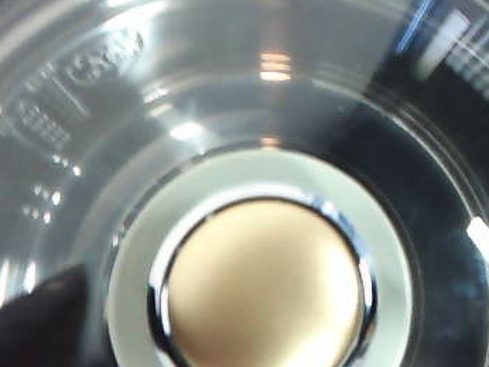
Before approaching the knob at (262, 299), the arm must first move 0.3in left and 0.1in down.
